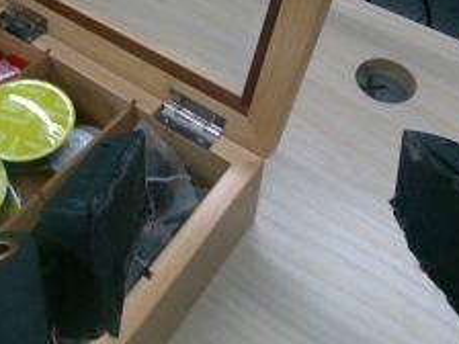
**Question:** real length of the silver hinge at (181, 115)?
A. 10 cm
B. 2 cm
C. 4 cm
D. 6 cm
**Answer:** C

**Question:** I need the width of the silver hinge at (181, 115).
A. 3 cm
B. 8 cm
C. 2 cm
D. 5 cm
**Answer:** C

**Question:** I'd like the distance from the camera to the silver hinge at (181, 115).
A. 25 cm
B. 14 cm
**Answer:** A

